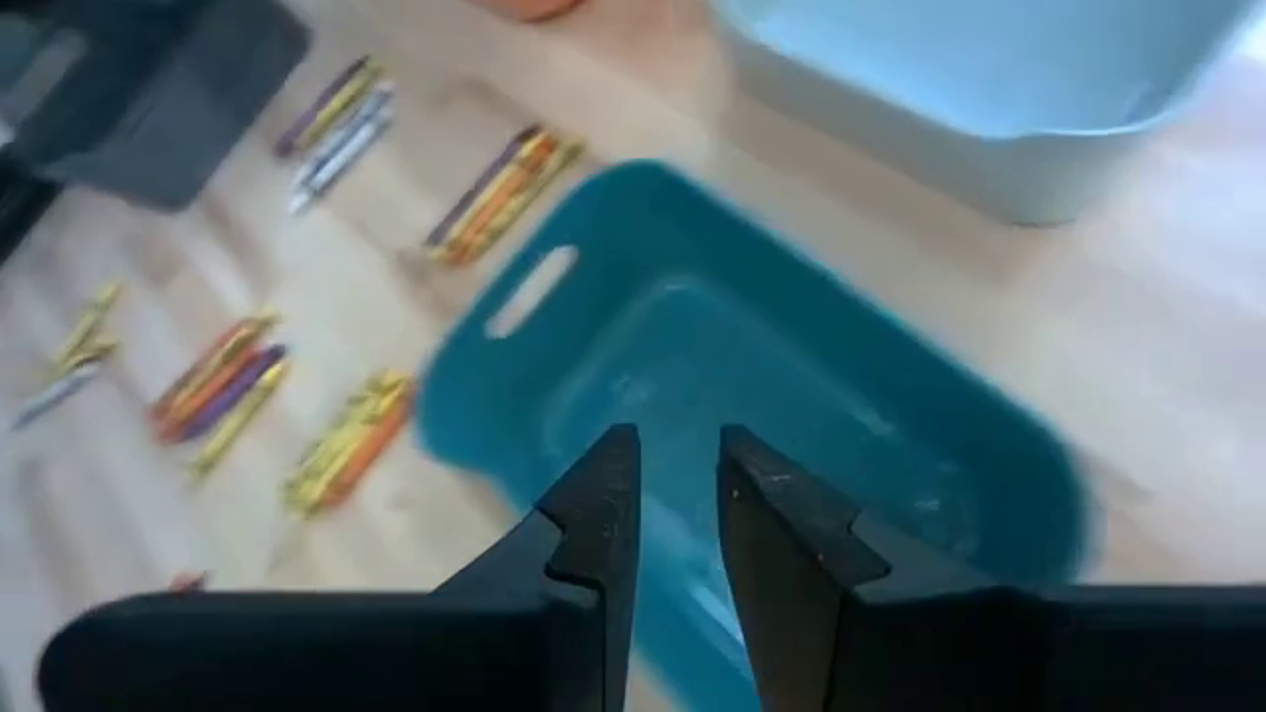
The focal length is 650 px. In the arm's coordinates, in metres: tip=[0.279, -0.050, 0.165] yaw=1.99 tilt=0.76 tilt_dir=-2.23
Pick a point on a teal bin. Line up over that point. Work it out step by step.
Teal bin: pixel (697, 333)
Going straight down, the gripper lands at: (832, 513)
Error right in the image ≈ -0.052 m
Error up in the image ≈ 0.081 m
Image right, in the arm's axes = (cos(yaw), sin(yaw)) = (cos(1.99), sin(1.99)) = (-0.407, 0.913)
Image up, in the arm's axes = (-sin(yaw), cos(yaw)) = (-0.913, -0.407)
Move = error right × image right + error up × image up = -0.052 × (-0.407, 0.913) + 0.081 × (-0.913, -0.407) = (-0.053, -0.080) m
New position = tip + move = (0.279, -0.050) + (-0.053, -0.080) = (0.226, -0.130) m
Distance to move = √((-0.053)² + (-0.080)²) = 0.096 m
Lined up to begin with (within 0.02 m)? 0.096 ≥ 0.02, so no
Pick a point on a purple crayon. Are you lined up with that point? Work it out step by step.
Purple crayon: pixel (226, 398)
Going straight down, the gripper lands at: (832, 513)
Error right in the image ≈ -0.349 m
Error up in the image ≈ 0.074 m
Image right, in the arm's axes = (cos(yaw), sin(yaw)) = (cos(1.99), sin(1.99)) = (-0.407, 0.913)
Image up, in the arm's axes = (-sin(yaw), cos(yaw)) = (-0.913, -0.407)
Move = error right × image right + error up × image up = -0.349 × (-0.407, 0.913) + 0.074 × (-0.913, -0.407) = (0.074, -0.349) m
New position = tip + move = (0.279, -0.050) + (0.074, -0.349) = (0.353, -0.399) m
Distance to move = √(0.074² + (-0.349)²) = 0.357 m
Lined up (within 0.02 m)? 0.357 ≥ 0.02, so no
